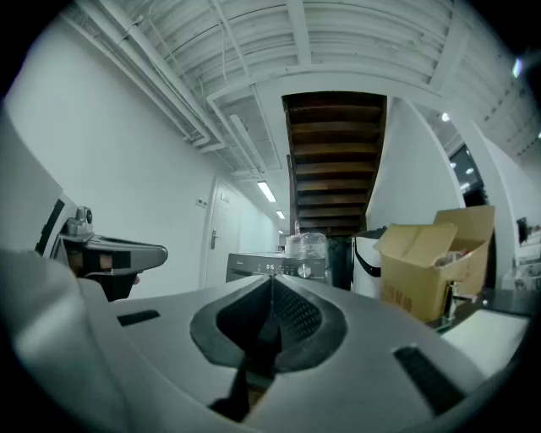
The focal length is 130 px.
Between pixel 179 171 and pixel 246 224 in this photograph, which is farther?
pixel 246 224

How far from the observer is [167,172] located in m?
1.234

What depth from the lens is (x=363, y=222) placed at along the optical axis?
214.5 centimetres

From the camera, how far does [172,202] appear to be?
4.282 feet

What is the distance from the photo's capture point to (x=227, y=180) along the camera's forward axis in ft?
8.092

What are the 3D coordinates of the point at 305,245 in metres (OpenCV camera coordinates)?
(0.412, 0.373, 1.487)

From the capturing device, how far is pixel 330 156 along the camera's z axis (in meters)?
1.556

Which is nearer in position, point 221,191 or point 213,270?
point 213,270

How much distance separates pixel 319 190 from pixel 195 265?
84.55 inches

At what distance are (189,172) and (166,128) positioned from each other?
65.5 centimetres

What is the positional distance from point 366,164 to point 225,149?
2273 millimetres

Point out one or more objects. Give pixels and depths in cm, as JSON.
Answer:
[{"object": "staircase", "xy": [334, 161], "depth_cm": 162.7}, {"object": "silver dial", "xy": [303, 269], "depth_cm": 59.8}]

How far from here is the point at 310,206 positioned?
2217mm

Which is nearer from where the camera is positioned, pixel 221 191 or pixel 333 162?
pixel 333 162

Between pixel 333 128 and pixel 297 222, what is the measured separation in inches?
52.04

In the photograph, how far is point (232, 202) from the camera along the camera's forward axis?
259.1 cm

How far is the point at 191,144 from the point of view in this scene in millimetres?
1518

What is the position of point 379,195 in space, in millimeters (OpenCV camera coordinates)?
(1614, -282, 1554)
